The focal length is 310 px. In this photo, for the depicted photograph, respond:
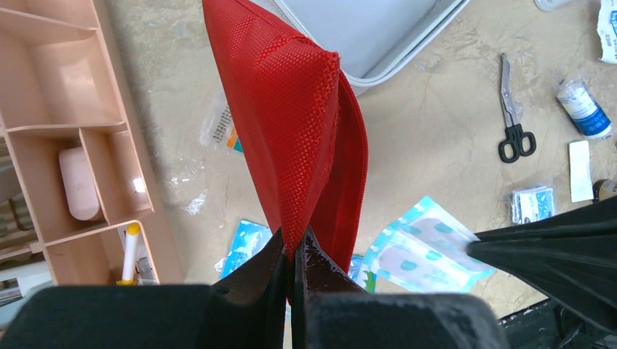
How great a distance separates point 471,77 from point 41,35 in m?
0.45

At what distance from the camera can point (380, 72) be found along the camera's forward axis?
292 millimetres

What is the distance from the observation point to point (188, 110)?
0.32 meters

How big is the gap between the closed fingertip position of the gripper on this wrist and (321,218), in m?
0.02

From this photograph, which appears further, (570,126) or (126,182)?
(570,126)

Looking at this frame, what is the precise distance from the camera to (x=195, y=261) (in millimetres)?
321

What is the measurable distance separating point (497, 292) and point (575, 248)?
1.072ft

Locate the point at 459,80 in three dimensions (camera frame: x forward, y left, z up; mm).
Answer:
(401, -189, 126)

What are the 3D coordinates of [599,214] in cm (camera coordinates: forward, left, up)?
(15.1, -14.0, -1.8)

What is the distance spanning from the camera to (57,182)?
243 millimetres

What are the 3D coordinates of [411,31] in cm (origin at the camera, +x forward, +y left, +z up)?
(35.2, -11.1, 16.6)

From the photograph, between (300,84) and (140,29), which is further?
(140,29)

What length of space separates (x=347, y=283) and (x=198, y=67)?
301 millimetres

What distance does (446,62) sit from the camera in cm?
39.5

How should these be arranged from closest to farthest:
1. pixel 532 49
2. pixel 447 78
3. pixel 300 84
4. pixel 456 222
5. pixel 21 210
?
pixel 300 84 < pixel 456 222 < pixel 21 210 < pixel 447 78 < pixel 532 49

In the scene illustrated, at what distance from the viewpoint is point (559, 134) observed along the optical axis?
17.70 inches

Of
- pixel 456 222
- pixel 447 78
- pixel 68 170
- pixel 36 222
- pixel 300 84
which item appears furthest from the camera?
pixel 447 78

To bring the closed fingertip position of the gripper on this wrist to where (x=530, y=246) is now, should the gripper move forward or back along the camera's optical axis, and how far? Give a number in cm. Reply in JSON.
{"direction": "forward", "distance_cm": 2.0}

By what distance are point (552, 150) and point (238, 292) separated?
52.5 centimetres

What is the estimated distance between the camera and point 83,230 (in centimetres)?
23.6

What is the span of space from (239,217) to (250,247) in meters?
0.03

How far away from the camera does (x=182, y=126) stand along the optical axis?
31.4 centimetres

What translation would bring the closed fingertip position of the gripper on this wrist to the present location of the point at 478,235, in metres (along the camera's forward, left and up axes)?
(0.046, -0.111, -0.012)

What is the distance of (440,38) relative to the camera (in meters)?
0.39

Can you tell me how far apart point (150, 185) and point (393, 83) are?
289 millimetres

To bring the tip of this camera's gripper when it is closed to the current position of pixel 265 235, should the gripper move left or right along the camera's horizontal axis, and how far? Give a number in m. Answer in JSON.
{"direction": "left", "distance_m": 0.044}

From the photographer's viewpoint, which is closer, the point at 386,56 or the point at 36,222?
the point at 36,222
